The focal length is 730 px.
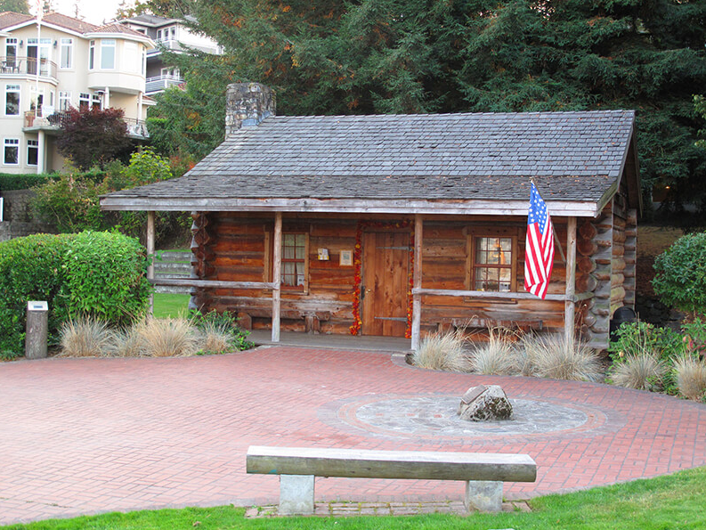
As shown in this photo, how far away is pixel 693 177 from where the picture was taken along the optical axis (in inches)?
894

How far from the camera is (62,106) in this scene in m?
46.0

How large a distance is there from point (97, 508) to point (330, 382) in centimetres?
557

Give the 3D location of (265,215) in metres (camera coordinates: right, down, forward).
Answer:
(-1.90, -1.09, 15.90)

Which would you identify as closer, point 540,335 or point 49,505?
point 49,505

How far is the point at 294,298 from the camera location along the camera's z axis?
52.1 feet

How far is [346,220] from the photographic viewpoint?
1549cm

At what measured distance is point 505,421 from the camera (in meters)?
8.44

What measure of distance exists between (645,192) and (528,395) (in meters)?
16.1

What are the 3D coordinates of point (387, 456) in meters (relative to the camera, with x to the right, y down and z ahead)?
(0.26, 1.42, 5.42)

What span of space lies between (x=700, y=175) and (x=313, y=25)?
14057 mm

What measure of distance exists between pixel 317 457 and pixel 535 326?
31.4 ft

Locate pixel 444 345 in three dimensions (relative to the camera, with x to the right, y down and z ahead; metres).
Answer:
(1.53, 1.33, 12.15)

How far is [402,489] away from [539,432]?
8.09ft

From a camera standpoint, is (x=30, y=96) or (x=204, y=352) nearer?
(x=204, y=352)

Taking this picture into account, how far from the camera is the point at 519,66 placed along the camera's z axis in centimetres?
2345

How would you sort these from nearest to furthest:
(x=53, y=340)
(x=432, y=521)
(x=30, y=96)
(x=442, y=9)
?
1. (x=432, y=521)
2. (x=53, y=340)
3. (x=442, y=9)
4. (x=30, y=96)

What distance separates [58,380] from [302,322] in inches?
246

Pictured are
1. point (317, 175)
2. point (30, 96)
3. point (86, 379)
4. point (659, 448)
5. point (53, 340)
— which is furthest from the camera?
point (30, 96)

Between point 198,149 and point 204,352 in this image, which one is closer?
point 204,352

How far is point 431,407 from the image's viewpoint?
913 cm

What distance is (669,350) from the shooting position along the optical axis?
1118cm

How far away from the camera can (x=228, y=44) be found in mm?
26753
